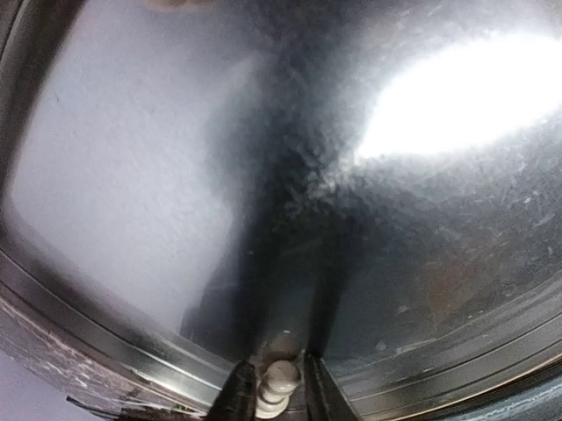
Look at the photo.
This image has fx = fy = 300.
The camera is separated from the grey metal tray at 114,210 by 6.1 cm.
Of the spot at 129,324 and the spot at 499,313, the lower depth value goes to the spot at 499,313.
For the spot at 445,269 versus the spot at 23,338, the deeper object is the spot at 23,338.
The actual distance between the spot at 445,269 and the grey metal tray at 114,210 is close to 7.6 cm.
